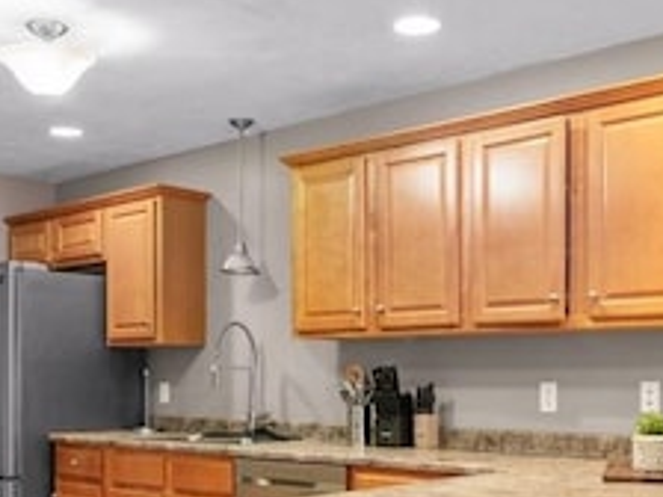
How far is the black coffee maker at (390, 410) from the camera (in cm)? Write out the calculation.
Edges: (390, 364), (390, 447)
Actual size ≈ 35.8 cm
Size in the image = 447 - 364 = 83 px
Focal length ≈ 980 px
Distance = focal length · actual size / size in the image = 980 · 35.8 / 83 = 422.7 cm
